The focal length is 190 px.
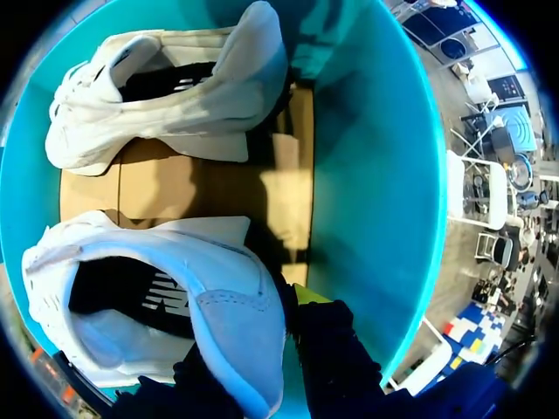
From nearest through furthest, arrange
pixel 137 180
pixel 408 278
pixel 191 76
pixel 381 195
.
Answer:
pixel 408 278 → pixel 381 195 → pixel 191 76 → pixel 137 180

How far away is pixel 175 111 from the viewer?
78mm

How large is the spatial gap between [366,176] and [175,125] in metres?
0.120

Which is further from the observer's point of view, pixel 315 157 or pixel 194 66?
pixel 315 157

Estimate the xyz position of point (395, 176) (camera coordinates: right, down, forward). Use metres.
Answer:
(0.057, -0.018, 0.076)

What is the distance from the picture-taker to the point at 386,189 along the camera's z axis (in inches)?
3.27

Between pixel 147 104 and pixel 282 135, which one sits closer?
pixel 147 104

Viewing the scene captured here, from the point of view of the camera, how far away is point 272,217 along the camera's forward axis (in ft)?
0.578

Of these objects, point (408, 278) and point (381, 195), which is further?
point (381, 195)

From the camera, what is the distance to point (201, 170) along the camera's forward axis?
0.161 meters

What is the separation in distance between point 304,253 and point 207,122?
0.147m

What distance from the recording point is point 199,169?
0.161 meters

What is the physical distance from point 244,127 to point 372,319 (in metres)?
0.147

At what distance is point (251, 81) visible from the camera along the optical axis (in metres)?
0.073

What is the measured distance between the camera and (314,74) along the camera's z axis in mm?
156

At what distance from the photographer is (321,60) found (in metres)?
0.131

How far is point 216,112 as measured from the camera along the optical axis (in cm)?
8.9

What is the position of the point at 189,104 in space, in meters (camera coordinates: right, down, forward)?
(-0.046, -0.057, 0.076)

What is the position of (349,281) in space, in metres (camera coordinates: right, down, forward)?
(0.048, 0.046, 0.113)

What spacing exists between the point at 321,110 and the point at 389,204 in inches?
4.89

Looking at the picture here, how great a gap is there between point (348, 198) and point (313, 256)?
0.079 m

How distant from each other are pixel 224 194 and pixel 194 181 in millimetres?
32

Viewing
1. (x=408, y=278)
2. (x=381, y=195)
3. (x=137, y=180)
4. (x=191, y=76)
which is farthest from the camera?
(x=137, y=180)
